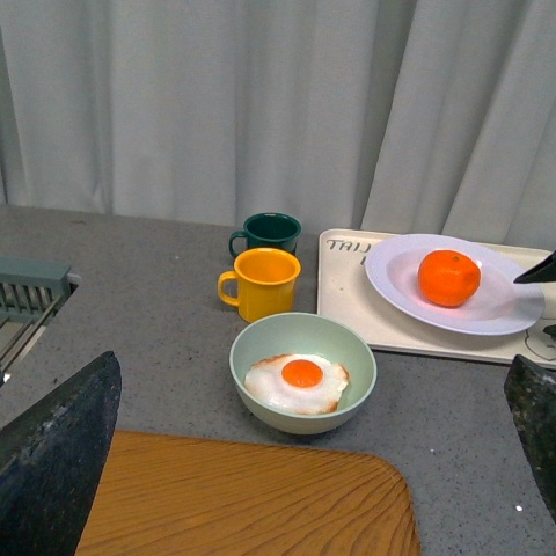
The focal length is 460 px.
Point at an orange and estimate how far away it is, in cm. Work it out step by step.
Position in the image: (448, 277)
Edge pixels: (420, 264), (473, 291)
Size in pixels = sqrt((473 - 420)^2 + (291 - 264)^2) = 59 px
Actual size: about 7.2 cm
Distance = focal length * actual size / size in pixels = 460 * 7.2 / 59 = 56.1 cm
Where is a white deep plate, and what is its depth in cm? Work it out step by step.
Position in the image: (505, 307)
Edge pixels: (366, 260), (543, 308)
Size in pixels = sqrt((543 - 366)^2 + (308 - 260)^2) = 183 px
Actual size: about 22.7 cm
Distance = focal length * actual size / size in pixels = 460 * 22.7 / 183 = 57.1 cm
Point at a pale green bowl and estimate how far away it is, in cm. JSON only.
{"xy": [286, 333], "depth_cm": 48.3}
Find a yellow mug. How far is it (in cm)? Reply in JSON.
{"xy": [258, 286], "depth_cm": 51.6}
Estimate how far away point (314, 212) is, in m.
0.740
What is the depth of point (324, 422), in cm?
37.9
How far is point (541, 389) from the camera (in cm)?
8.8
